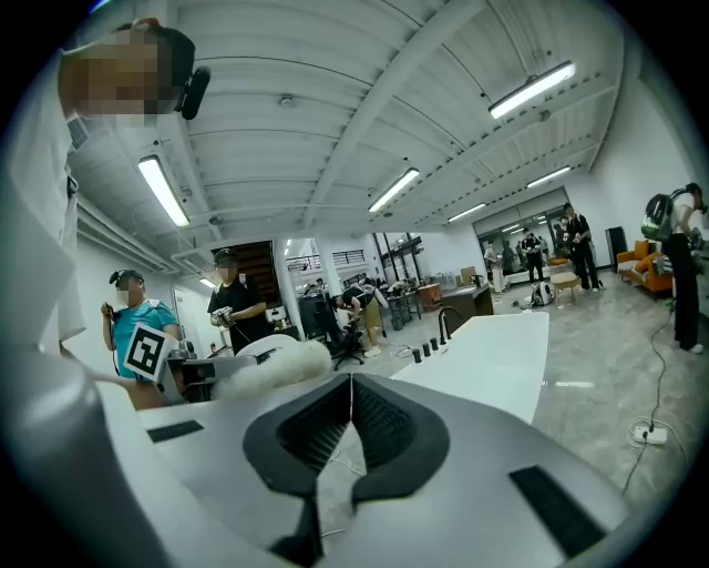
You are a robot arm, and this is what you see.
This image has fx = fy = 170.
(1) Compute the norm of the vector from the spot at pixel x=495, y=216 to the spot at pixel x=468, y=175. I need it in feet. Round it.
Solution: approximately 8 feet
